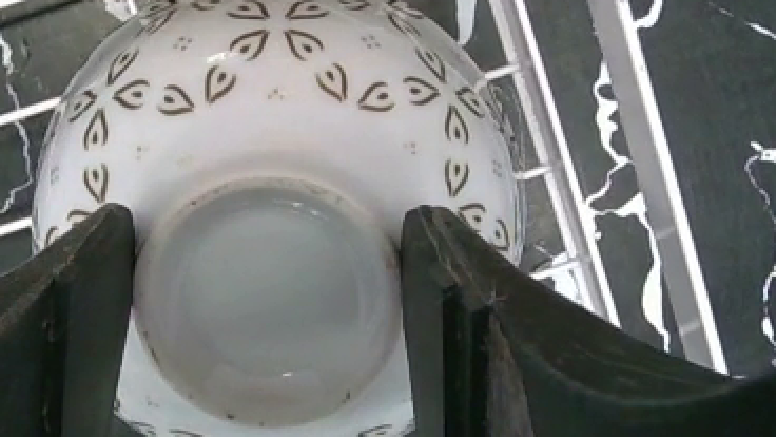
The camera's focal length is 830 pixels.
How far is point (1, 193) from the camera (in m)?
0.246
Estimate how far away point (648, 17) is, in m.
0.245
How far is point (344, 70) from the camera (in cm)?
15.8
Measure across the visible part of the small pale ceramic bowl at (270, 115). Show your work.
Actual size ≈ 10.3 cm
Edge pixels: (134, 427), (398, 5)
Size in the image = √((398 - 134)² + (427 - 5)²) = 498 px
